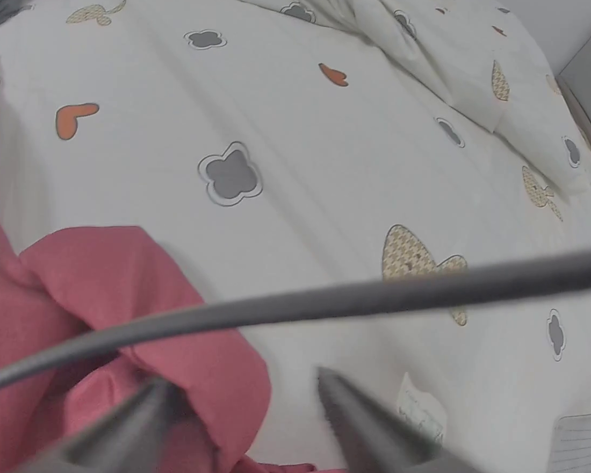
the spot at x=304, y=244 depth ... 177 mm
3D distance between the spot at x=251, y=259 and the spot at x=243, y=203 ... 38 mm
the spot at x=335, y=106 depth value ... 243 mm
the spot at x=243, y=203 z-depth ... 176 mm
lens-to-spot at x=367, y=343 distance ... 162 mm
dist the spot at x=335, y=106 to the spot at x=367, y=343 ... 198 mm
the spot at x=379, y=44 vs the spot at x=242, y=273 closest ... The spot at x=242, y=273
